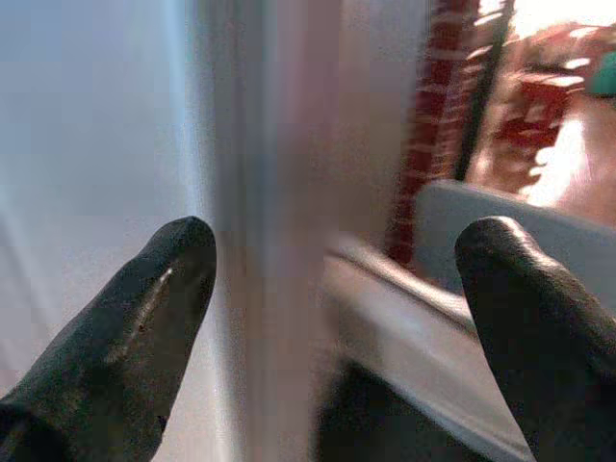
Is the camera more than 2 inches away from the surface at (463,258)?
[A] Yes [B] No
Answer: A
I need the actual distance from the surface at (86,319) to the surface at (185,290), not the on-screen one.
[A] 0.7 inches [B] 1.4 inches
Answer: A
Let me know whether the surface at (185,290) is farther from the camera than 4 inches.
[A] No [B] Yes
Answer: A
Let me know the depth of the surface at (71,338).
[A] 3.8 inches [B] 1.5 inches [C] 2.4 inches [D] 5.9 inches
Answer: C
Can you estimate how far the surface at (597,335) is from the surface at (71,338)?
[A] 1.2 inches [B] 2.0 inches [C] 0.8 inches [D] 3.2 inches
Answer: D
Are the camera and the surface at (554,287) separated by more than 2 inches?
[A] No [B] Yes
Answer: B
